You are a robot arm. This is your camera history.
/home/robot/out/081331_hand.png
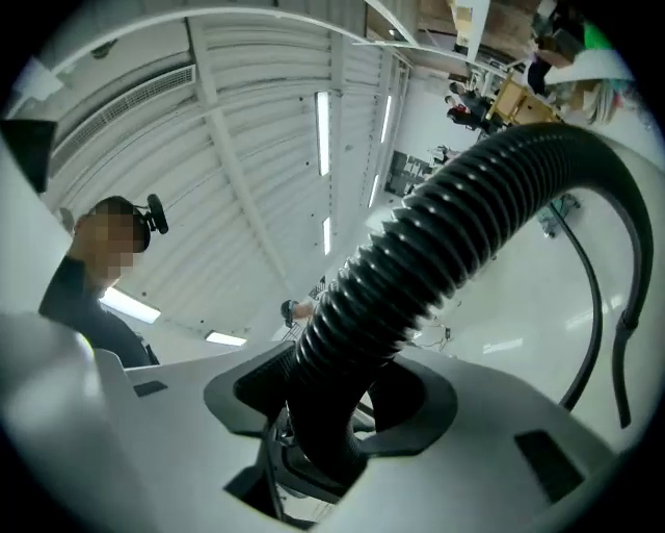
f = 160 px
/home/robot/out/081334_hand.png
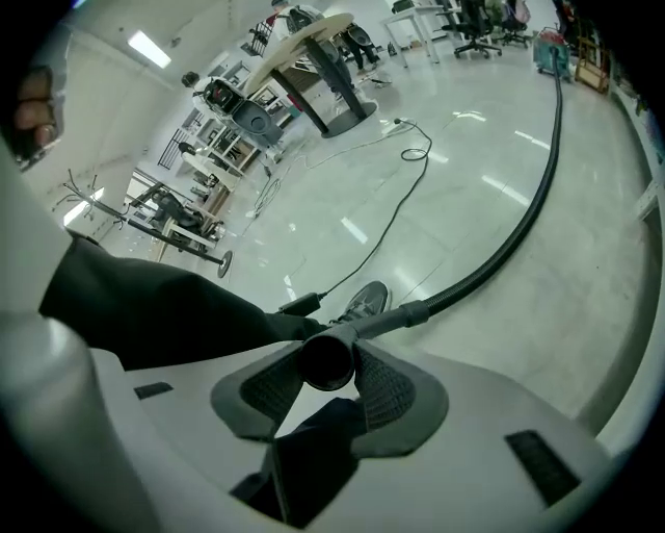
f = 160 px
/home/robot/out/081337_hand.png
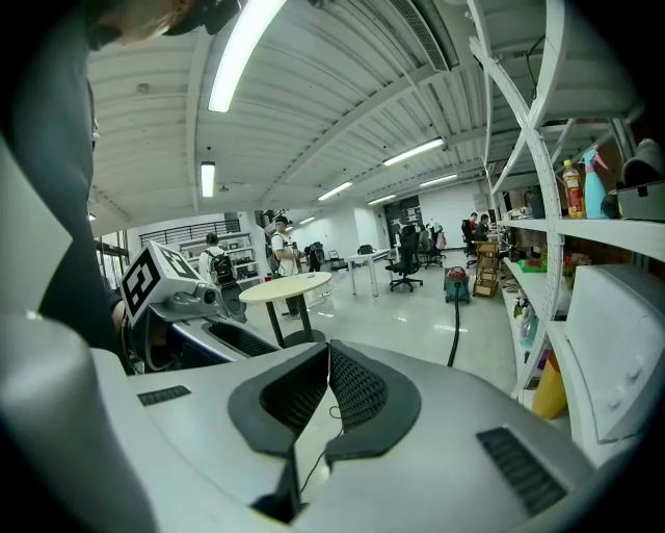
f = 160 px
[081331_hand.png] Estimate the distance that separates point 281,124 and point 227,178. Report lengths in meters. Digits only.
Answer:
1.02
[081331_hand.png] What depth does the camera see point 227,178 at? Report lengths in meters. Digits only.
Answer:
1.53
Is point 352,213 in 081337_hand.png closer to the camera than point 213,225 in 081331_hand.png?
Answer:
nope
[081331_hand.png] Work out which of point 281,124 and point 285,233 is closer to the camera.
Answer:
point 281,124
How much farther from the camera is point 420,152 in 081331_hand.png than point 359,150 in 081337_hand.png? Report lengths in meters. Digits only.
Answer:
1.59
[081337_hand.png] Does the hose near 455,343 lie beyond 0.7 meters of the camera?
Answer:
yep
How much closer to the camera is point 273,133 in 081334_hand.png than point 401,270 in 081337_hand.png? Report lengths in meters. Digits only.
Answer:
1.00
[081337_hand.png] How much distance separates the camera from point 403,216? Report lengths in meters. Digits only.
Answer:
5.23
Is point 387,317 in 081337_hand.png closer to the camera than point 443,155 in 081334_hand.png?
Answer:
nope
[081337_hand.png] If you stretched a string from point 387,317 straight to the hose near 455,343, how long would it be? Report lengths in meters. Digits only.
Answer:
0.92
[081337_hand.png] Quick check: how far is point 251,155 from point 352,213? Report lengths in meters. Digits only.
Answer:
3.71
